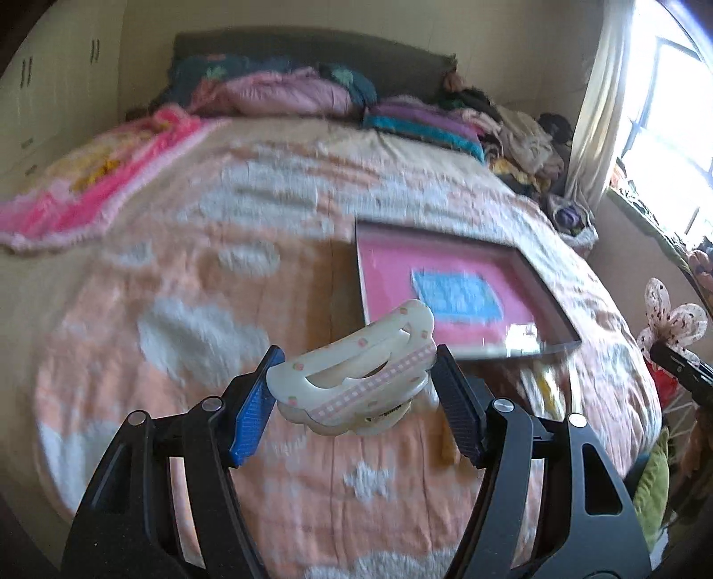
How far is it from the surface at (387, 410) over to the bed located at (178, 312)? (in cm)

Roughly 24.2 centimeters in a straight line.

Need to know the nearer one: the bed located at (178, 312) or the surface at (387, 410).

The closer one is the surface at (387, 410).

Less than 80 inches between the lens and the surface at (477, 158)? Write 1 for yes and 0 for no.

1

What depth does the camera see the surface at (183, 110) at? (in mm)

About 847 millimeters.

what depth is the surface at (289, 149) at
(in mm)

I'd estimate 629 millimeters.

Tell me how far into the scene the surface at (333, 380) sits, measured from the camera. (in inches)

3.7 inches or so.

